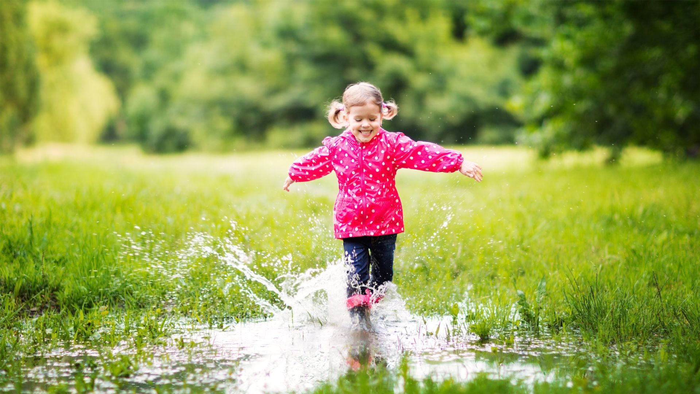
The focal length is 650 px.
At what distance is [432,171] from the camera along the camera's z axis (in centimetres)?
464

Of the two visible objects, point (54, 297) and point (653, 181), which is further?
point (653, 181)

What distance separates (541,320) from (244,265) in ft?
8.13

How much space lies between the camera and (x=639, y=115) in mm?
14336

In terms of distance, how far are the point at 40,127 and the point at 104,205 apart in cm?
2348

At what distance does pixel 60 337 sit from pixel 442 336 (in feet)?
8.05

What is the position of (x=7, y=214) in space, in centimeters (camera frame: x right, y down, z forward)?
(-343, 17, 656)

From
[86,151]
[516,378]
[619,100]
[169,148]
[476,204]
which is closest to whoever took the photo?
[516,378]

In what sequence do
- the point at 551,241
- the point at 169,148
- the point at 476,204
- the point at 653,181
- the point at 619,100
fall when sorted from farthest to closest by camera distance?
the point at 169,148 > the point at 619,100 > the point at 653,181 > the point at 476,204 > the point at 551,241

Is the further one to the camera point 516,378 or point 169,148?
point 169,148

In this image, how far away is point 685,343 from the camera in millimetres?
3842

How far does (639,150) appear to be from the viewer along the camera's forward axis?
24.8 meters

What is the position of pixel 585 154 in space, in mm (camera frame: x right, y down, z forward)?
(5755, -1048, 16016)

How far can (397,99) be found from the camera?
3541 centimetres

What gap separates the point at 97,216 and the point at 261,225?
5.50 feet

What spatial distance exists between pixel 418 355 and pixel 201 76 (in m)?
42.7

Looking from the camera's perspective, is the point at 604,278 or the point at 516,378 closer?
the point at 516,378

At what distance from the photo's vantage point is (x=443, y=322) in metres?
4.64

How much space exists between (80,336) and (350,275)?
1.83m

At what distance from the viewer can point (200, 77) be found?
44250 mm

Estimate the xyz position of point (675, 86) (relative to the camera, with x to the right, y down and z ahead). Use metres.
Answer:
(6.50, -2.20, 13.08)

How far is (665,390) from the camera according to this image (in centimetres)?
307

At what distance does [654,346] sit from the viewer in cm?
393
